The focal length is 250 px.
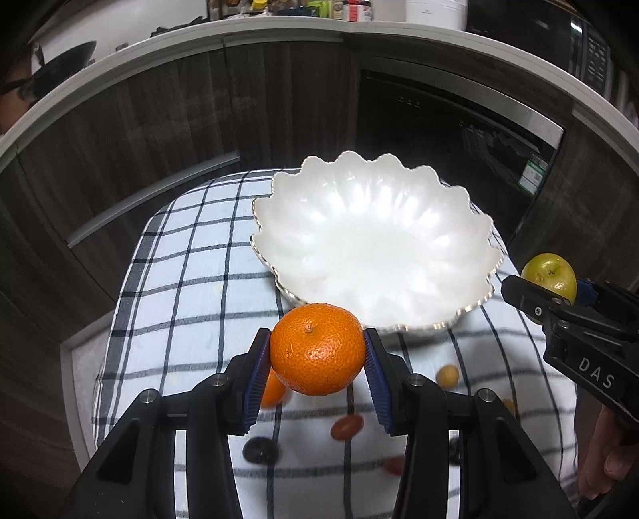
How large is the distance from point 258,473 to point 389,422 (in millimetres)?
166

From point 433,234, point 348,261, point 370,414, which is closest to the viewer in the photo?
point 370,414

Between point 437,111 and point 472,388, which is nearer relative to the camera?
point 472,388

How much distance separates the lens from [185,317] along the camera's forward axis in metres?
0.240

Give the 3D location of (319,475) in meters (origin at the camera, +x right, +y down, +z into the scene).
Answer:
(0.002, 0.167, 0.150)

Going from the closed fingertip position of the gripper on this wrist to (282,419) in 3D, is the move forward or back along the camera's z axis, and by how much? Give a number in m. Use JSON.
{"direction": "forward", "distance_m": 0.053}

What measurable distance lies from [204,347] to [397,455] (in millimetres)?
209

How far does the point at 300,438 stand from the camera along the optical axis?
0.566 feet

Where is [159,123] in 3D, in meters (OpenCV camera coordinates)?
(-0.382, -0.361, 0.422)

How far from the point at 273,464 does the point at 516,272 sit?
0.388 meters

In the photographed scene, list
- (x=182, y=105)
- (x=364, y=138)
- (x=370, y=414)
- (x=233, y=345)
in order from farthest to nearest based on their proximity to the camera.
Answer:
(x=364, y=138)
(x=182, y=105)
(x=233, y=345)
(x=370, y=414)

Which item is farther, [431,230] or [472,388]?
[431,230]

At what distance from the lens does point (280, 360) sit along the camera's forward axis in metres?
0.095

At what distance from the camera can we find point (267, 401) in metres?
0.171

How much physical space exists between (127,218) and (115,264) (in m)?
0.168

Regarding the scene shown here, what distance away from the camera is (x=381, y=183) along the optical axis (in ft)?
1.126

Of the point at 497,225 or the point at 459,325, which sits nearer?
the point at 459,325

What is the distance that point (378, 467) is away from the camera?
0.501 feet

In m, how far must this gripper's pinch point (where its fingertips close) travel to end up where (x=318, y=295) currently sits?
0.118

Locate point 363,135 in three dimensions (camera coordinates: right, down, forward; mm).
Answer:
(156, -456, 723)

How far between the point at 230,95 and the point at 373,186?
0.464m

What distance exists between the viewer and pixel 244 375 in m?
0.075

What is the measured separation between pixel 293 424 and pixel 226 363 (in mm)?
87

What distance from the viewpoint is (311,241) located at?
0.305 metres

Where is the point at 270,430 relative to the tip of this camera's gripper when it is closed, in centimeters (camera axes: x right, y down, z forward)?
(-3.9, 10.2, 4.6)

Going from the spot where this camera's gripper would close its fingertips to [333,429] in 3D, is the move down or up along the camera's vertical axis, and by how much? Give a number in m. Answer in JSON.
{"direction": "down", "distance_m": 0.093}

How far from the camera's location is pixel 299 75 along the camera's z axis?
52.9cm
